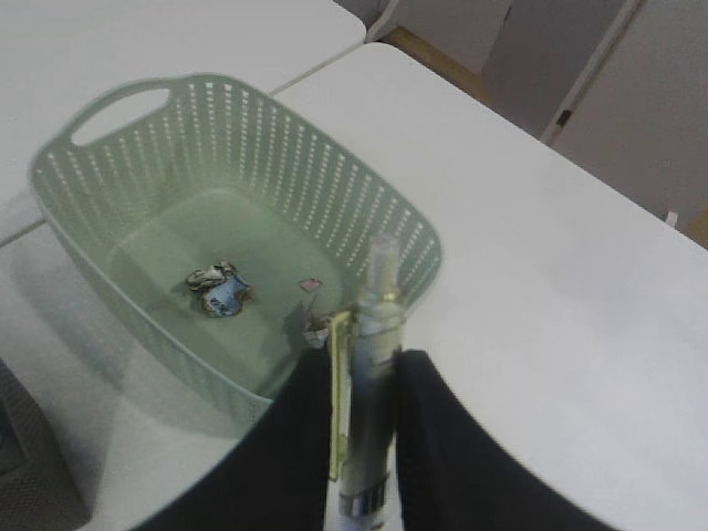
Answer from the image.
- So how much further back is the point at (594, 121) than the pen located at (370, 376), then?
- about 117.1cm
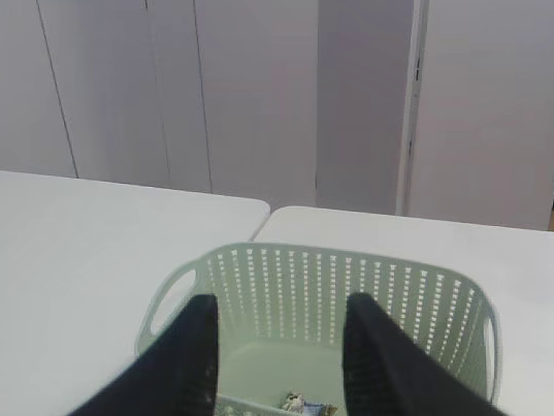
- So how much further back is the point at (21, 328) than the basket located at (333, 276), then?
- about 6.2cm
